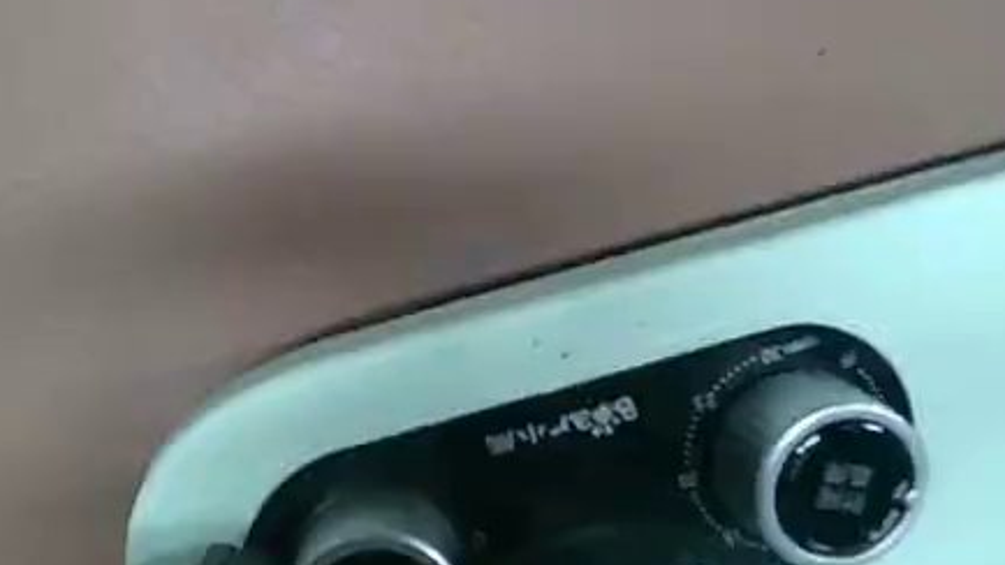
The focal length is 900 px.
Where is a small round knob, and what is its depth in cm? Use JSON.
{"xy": [816, 459], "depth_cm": 15.4}
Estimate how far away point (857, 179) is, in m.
0.223
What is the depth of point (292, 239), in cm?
21.4
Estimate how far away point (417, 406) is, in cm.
16.7
